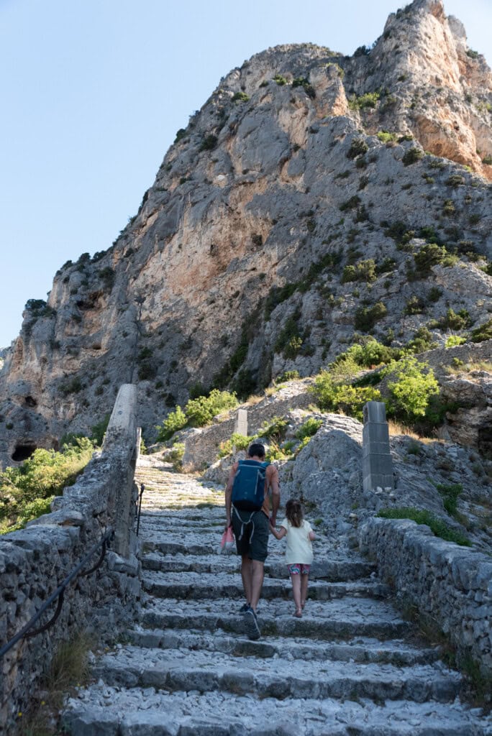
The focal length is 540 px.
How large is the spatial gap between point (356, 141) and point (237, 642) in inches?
1426

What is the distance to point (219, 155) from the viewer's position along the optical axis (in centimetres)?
4372

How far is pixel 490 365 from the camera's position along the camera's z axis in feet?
49.6

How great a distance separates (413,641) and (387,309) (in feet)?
77.2

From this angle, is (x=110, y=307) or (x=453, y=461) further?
(x=110, y=307)

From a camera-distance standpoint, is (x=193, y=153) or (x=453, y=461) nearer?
(x=453, y=461)

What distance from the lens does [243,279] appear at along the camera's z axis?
1497 inches

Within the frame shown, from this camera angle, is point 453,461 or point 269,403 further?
point 269,403

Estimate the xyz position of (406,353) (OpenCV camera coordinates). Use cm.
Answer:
(631, -58, 2106)

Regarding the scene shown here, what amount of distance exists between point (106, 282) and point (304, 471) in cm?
4054

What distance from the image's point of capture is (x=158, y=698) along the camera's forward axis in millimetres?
3713

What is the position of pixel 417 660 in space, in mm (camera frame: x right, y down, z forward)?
(1414, 2411, 4422)

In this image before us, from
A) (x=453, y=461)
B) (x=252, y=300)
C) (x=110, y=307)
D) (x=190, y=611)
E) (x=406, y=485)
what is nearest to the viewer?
(x=190, y=611)

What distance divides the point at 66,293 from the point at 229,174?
18448mm

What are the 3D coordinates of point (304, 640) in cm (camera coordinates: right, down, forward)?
(53, 248, 487)

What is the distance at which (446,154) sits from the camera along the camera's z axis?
37.5m

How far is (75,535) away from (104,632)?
0.92m

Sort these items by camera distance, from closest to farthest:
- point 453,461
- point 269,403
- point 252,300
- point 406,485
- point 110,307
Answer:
point 406,485 < point 453,461 < point 269,403 < point 252,300 < point 110,307

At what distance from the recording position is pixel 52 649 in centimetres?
360

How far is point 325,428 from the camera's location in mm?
11000

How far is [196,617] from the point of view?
5.04m

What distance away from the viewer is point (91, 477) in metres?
5.83

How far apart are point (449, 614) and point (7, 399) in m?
45.0
